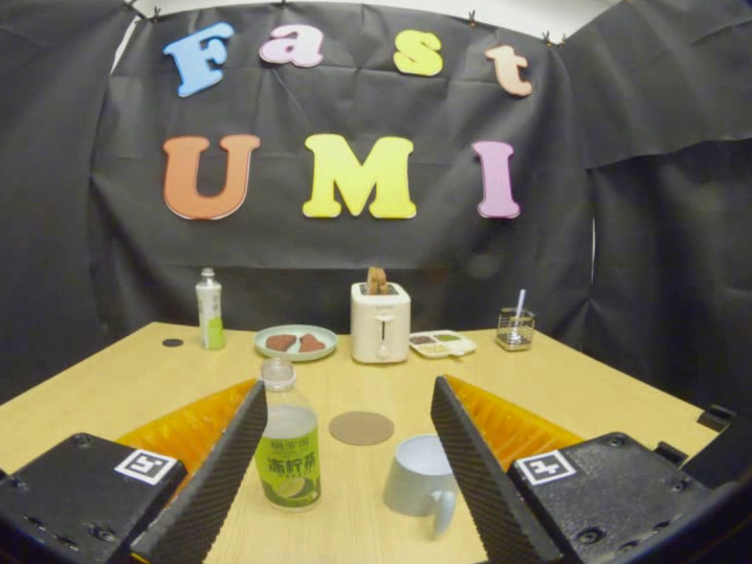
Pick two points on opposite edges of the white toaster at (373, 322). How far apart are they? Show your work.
Actual span ≈ 12.4 cm
Edge pixels: (351, 322), (411, 322)
Span in the image = 411 - 351 = 60 px
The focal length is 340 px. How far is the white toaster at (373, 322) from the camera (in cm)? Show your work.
Distance from the camera = focal length · actual span / span in the image = 340 · 12.4 / 60 = 70.3 cm
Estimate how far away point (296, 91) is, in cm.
97.9
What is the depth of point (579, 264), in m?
1.043
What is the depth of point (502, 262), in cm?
103.3
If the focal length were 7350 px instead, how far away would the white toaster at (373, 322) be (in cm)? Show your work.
Distance from the camera = focal length · actual span / span in the image = 7350 · 12.4 / 60 = 1519.0 cm
